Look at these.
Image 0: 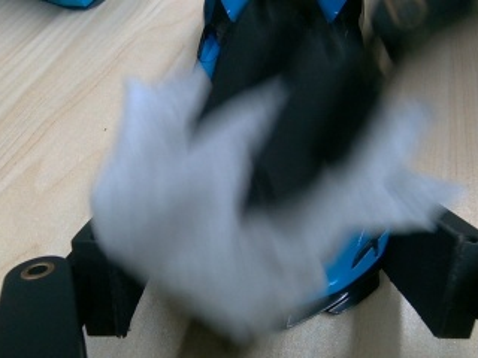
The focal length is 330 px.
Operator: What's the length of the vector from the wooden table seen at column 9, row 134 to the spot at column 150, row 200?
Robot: Somewhere around 11.5 cm.
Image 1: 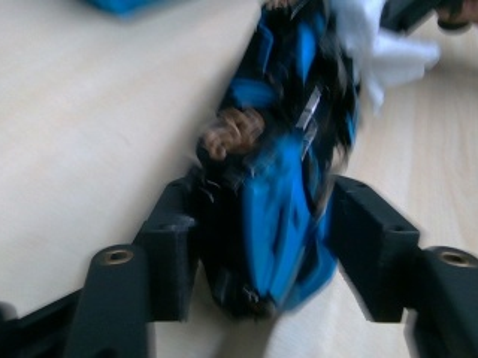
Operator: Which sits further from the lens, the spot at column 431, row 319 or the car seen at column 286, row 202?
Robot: I'd go with the car seen at column 286, row 202.
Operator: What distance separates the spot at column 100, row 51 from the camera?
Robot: It's 17.5 cm away.
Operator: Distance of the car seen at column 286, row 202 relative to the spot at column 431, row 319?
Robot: ~4.0 cm
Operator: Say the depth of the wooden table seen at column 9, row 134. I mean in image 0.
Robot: Maybe 13.8 cm.
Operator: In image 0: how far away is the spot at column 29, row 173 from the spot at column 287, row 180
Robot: That's roughly 11.2 cm.
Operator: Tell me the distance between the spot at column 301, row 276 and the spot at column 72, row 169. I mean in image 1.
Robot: About 9.7 cm, straight-line.
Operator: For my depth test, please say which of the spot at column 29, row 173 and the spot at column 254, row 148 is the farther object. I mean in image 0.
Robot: The spot at column 29, row 173 is further away.
